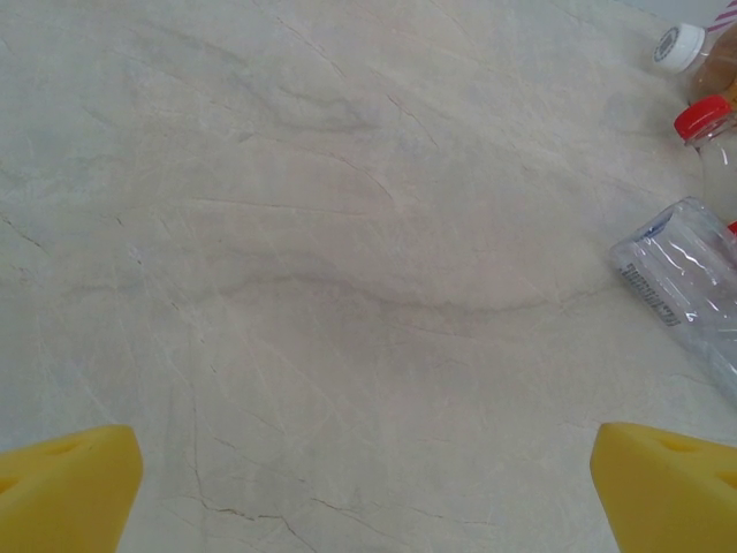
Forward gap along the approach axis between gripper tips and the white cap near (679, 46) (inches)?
approximately 11.2 in
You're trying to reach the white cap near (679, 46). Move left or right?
right
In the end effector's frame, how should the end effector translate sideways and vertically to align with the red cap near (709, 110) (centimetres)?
right by 22.6 cm / up by 4.3 cm
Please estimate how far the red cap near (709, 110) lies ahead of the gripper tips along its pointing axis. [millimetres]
approximately 240 mm
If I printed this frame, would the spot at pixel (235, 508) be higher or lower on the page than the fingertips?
lower
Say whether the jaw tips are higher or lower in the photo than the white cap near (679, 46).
lower
